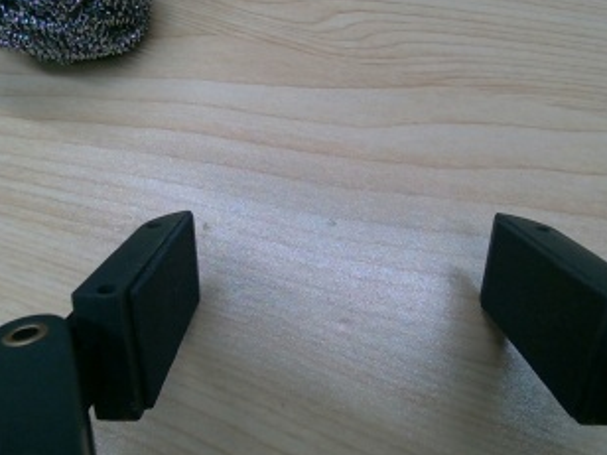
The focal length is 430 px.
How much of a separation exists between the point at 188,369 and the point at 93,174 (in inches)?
2.51

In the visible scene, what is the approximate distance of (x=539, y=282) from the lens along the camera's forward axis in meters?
0.08

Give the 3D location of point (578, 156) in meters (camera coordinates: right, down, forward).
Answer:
(0.084, -0.022, 0.130)

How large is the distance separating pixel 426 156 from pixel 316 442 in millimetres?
84

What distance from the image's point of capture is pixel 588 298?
66 mm

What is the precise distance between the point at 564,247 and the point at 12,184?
0.14 metres

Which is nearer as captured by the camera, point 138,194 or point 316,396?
point 316,396

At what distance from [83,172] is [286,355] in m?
0.08

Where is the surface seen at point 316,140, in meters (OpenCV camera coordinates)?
(0.004, -0.026, 0.130)

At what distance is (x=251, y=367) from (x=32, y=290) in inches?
2.35

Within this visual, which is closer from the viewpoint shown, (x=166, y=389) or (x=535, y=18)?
(x=166, y=389)

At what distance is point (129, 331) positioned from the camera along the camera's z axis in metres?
0.06

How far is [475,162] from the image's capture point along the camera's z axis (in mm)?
128

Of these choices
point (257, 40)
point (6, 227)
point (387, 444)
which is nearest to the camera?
point (387, 444)

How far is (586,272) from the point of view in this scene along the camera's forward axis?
0.224 ft

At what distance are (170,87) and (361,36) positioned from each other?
0.226 feet

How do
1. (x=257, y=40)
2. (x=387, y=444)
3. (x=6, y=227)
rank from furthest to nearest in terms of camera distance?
(x=257, y=40) > (x=6, y=227) > (x=387, y=444)

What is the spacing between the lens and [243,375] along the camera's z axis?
100 mm

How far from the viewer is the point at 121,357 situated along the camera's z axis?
2.53 inches

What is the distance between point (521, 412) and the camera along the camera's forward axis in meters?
0.10

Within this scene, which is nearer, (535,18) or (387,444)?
(387,444)

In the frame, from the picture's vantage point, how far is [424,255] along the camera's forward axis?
115 mm

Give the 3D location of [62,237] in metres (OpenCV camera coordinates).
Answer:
(-0.065, 0.003, 0.115)
